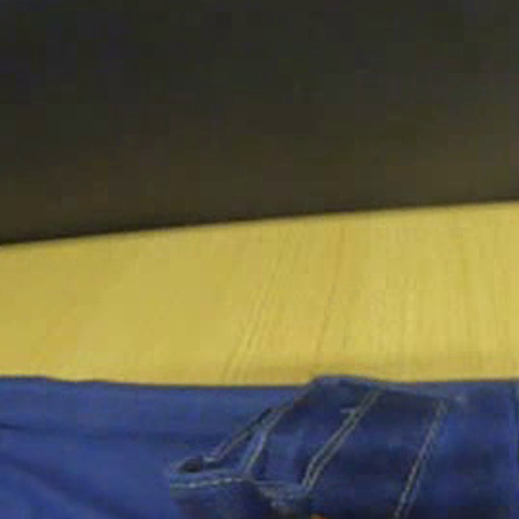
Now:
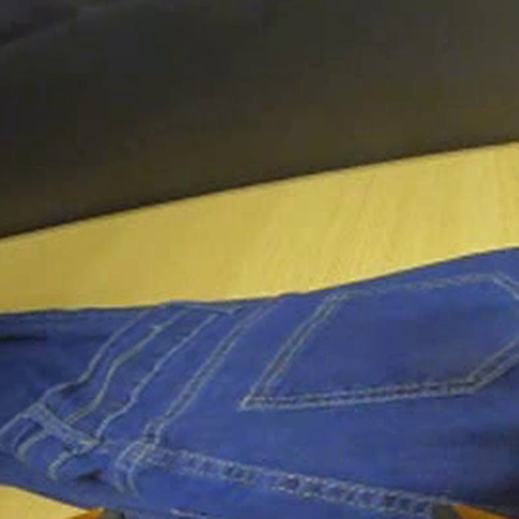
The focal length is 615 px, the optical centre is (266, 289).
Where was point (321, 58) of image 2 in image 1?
out of view
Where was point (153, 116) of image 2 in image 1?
[259, 115]
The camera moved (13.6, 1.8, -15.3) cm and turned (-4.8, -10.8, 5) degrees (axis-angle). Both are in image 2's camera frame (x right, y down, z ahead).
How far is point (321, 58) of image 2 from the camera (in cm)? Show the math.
Match in image 1: out of view, so can't triangulate
Estimated depth: about 40.1 cm
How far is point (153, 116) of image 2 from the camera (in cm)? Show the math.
Match in image 1: (259, 115)
Lens distortion: too large to triangulate
Estimated depth: about 46.9 cm
